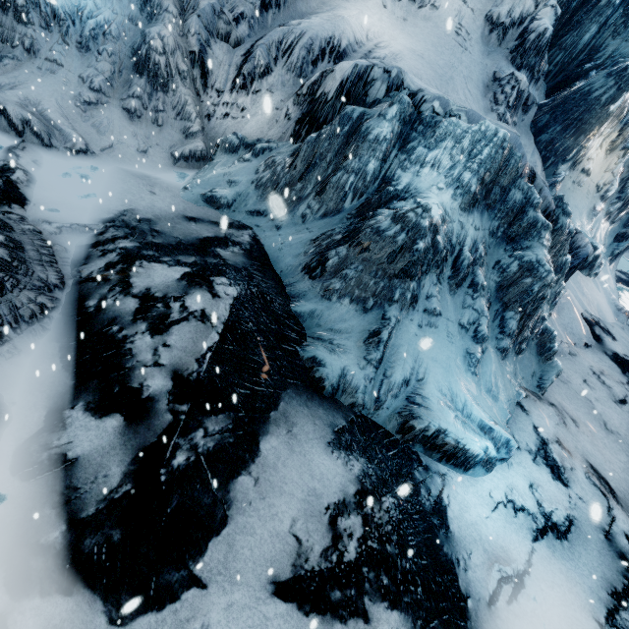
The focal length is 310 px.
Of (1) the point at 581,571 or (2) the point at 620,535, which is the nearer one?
(1) the point at 581,571

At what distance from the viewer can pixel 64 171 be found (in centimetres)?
848

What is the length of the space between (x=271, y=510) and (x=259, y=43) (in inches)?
538

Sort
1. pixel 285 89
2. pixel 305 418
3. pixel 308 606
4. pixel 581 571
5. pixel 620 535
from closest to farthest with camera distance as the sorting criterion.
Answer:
pixel 308 606 < pixel 305 418 < pixel 581 571 < pixel 620 535 < pixel 285 89

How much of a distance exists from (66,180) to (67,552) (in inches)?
337

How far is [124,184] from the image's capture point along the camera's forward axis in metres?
8.94

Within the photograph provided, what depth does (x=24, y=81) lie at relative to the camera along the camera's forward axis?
8938 mm

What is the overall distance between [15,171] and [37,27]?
17.2 feet

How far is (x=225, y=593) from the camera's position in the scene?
394 cm

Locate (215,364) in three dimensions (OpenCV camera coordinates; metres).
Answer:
(-1.65, 0.83, 5.27)

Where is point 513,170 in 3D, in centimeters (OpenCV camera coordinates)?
(572, -413, 903)

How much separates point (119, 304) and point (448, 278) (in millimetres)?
7805

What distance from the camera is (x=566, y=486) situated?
7695mm

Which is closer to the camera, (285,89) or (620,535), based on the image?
(620,535)

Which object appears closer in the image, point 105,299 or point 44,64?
point 105,299

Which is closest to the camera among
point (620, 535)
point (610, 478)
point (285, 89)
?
point (620, 535)

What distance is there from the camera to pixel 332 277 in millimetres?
7996

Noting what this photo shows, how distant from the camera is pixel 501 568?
5.95 m

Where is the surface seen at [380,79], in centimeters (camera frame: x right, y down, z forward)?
(193, -684, 913)

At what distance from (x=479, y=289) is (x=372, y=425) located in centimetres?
497

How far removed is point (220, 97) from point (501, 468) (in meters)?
14.1

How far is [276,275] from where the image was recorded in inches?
332

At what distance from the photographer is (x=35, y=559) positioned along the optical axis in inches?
149
